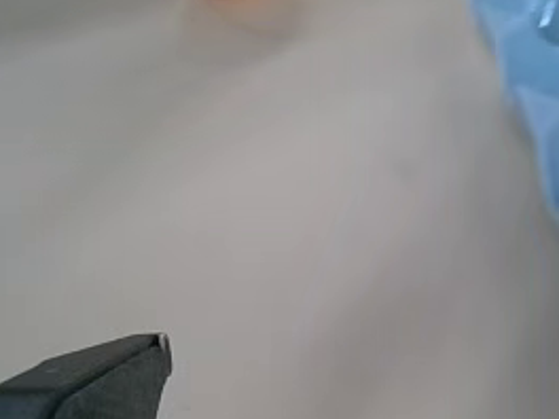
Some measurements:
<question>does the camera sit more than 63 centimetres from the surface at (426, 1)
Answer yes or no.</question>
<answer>No</answer>
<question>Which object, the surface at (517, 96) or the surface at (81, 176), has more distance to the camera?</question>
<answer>The surface at (81, 176)</answer>
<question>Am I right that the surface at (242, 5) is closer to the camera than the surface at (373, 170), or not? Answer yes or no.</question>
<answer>No</answer>
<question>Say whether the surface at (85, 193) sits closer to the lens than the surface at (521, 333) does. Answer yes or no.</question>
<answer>No</answer>
